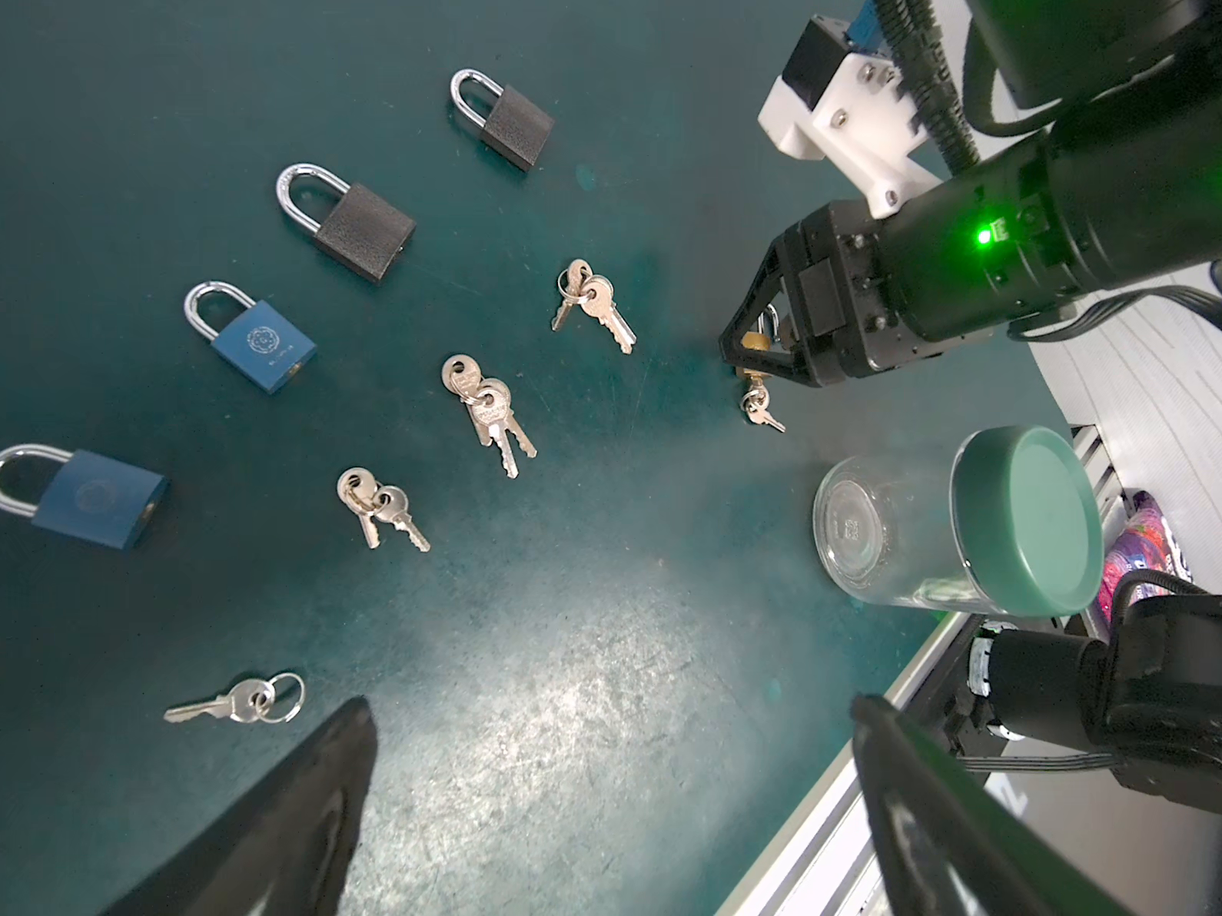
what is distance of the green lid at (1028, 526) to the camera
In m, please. 0.221 meters.
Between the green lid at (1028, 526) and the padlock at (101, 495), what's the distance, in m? 0.346 meters.
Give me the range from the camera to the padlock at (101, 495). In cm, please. 16.5 centimeters.
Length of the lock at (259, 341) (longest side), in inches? 1.8 inches.
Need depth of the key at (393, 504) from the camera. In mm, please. 210 millimeters.
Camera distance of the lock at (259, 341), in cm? 19.3 centimeters.
